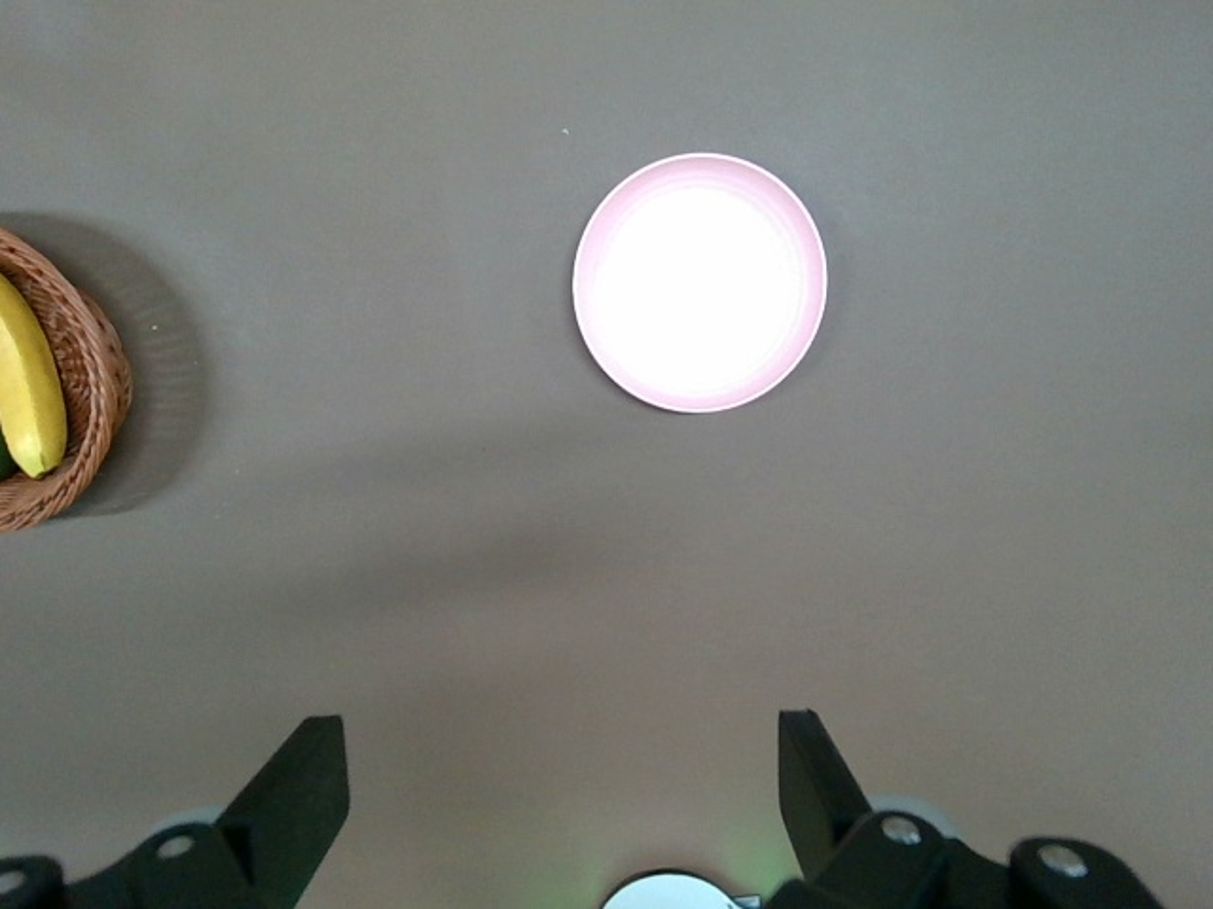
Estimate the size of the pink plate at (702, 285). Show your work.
Physical size ≈ 20.0 cm
Edges: (700, 154), (700, 413)
Size in the image = 413 − 154 = 259 px
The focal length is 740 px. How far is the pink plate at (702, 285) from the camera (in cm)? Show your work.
Depth = focal length × physical size / size in the image = 740 × 20.0 / 259 = 57.1 cm
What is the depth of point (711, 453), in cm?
61.9
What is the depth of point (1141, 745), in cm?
66.9
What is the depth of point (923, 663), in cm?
65.5
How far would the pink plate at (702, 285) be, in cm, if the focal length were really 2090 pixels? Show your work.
Depth = focal length × physical size / size in the image = 2090 × 20.0 / 259 = 161.4 cm
